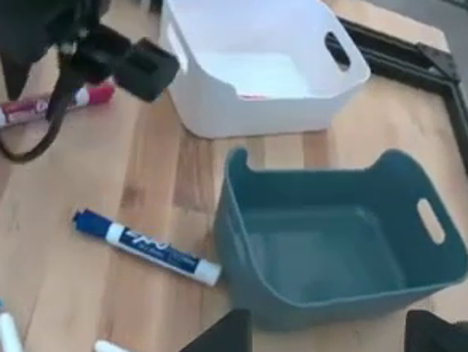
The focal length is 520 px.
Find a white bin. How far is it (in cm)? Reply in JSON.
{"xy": [262, 84], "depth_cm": 59.0}
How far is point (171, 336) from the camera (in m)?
0.39
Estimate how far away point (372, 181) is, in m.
0.51
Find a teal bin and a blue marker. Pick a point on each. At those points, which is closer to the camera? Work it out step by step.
Teal bin: pixel (333, 256), depth ≈ 48.7 cm
Blue marker: pixel (91, 221), depth ≈ 39.8 cm
Depths: 39.8 < 48.7
Closer to the camera: blue marker
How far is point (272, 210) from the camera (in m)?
0.48
